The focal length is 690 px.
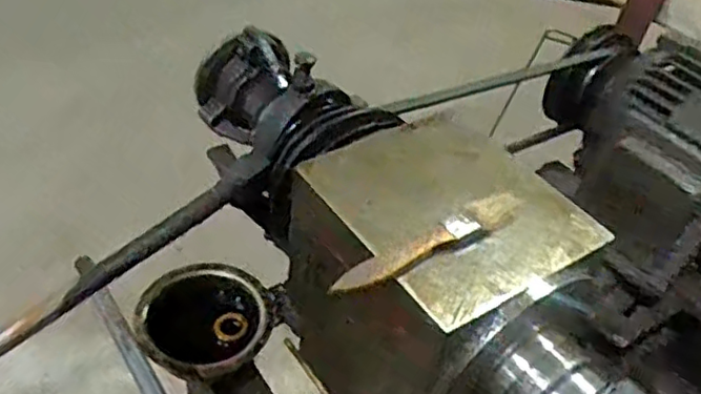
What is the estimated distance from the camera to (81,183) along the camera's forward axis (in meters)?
0.663

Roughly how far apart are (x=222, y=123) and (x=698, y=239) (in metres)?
0.458

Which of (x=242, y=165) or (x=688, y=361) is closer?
(x=242, y=165)

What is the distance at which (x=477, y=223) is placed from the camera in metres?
0.456

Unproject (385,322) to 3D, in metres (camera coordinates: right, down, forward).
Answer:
(0.032, 0.115, 0.633)

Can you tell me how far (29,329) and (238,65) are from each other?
0.308 meters

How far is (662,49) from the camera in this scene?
0.715 metres

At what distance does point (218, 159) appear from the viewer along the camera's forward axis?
2.148 ft

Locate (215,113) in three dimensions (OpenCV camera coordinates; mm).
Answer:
(-132, -82, 676)

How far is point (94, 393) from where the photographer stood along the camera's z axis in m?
1.514

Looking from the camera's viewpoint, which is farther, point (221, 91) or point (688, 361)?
point (688, 361)

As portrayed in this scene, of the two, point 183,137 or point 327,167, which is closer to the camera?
point 327,167

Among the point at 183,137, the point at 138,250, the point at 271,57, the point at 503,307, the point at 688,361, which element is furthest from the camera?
the point at 183,137

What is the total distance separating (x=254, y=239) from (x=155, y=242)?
309 millimetres

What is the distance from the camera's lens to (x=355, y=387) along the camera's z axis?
0.650 meters

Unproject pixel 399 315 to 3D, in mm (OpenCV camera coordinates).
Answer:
(46, 110, 635)

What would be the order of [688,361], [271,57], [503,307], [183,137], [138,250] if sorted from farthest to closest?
[183,137]
[688,361]
[271,57]
[138,250]
[503,307]

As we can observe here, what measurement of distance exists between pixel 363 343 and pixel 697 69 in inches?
16.50

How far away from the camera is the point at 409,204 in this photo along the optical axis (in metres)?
0.491

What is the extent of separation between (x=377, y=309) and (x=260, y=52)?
10.69 inches

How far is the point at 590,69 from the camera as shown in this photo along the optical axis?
2.558 ft

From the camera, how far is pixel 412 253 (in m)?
0.435

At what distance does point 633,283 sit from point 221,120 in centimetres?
43.3
